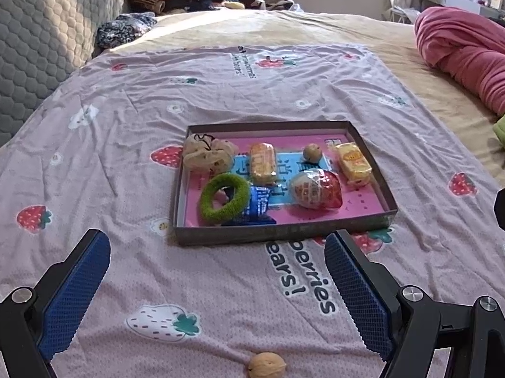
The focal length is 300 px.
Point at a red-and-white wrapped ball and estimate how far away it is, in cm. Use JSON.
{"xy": [317, 189], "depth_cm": 37.1}
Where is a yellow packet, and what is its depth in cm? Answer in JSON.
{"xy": [354, 162], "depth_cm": 43.2}
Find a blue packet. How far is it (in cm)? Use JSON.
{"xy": [258, 205], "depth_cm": 38.1}
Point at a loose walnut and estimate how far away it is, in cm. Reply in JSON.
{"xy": [266, 367], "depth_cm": 21.7}
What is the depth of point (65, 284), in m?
0.08
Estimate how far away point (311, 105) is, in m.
0.61
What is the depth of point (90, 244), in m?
0.10
